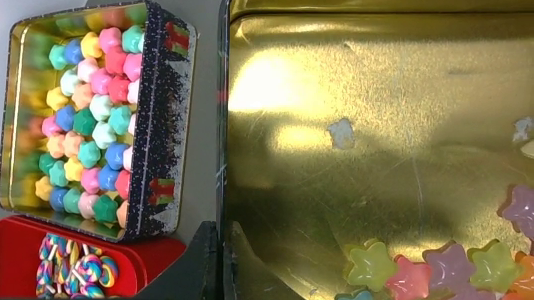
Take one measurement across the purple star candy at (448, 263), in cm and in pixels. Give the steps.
Real size ≈ 2.0 cm
Edges: (445, 248), (455, 291)
Size in pixels = √((455 − 445)² + (291 − 248)²) = 44 px
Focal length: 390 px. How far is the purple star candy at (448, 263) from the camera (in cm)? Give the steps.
Depth = focal length × real size / size in pixels = 390 × 2.0 / 44 = 17.7 cm
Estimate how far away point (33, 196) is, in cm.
38.5
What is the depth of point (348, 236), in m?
0.178
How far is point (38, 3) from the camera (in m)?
0.352
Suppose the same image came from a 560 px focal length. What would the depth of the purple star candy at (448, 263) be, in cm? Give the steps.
Depth = focal length × real size / size in pixels = 560 × 2.0 / 44 = 25.5 cm
